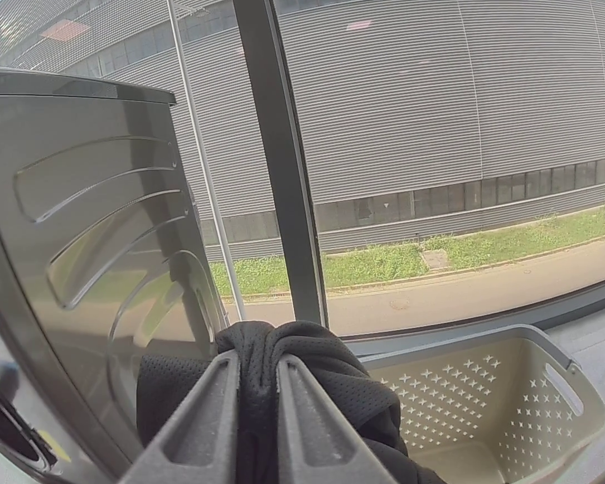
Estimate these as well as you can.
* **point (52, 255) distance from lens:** 19.1 cm
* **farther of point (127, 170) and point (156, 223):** point (156, 223)
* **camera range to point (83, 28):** 59.3 cm
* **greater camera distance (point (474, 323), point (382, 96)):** point (474, 323)
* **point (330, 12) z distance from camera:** 60.5 cm
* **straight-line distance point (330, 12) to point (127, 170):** 65.0 cm
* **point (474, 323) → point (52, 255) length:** 109.7 cm
